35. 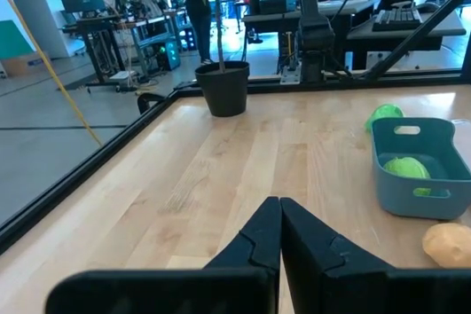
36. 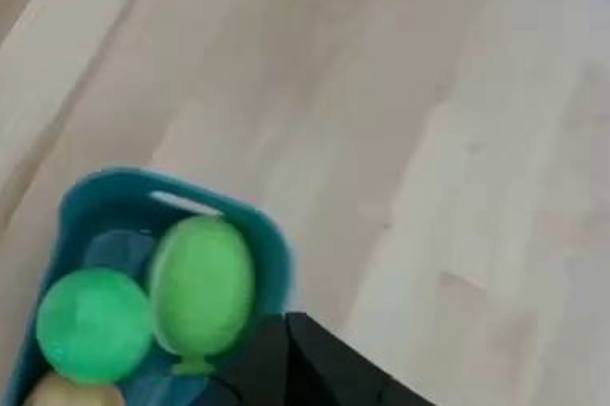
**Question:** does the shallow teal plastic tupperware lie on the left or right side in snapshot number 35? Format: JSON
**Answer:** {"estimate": "right"}

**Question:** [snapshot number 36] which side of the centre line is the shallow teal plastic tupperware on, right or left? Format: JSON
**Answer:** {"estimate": "left"}

